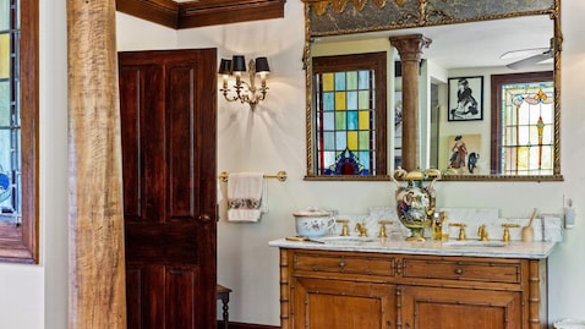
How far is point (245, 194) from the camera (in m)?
4.645
